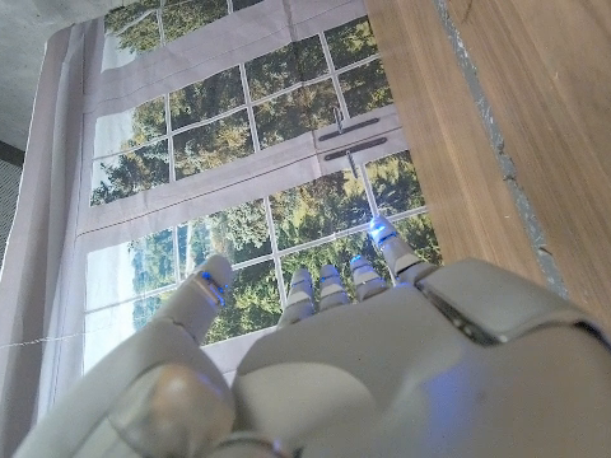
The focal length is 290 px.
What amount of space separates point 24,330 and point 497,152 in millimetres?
805

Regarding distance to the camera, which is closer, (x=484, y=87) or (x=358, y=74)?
(x=484, y=87)

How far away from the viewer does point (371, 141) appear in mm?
544

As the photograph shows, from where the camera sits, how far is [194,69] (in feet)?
2.334

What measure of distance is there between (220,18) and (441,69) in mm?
644

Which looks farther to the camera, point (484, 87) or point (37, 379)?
point (37, 379)

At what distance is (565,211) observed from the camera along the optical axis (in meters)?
0.173

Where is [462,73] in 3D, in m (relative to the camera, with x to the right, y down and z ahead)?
(0.153, -0.138, 0.268)

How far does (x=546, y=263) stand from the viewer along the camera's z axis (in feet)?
0.660

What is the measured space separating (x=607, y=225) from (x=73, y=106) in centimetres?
100.3

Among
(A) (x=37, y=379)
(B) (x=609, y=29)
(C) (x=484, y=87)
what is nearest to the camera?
(B) (x=609, y=29)

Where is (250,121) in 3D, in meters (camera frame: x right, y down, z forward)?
(-0.116, -0.212, 0.626)

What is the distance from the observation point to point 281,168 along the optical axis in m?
0.573

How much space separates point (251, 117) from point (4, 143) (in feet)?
4.290

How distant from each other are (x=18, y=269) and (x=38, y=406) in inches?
9.89

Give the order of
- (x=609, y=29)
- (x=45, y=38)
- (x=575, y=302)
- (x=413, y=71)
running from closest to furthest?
(x=609, y=29), (x=575, y=302), (x=413, y=71), (x=45, y=38)

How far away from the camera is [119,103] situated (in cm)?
74.0

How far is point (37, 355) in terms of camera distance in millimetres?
561

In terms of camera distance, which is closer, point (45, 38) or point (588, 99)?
point (588, 99)

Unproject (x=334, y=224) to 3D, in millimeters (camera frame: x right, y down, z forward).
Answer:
(54, -7, 515)

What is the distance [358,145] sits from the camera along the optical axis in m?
0.548

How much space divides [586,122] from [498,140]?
0.284ft

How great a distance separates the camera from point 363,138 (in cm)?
54.9
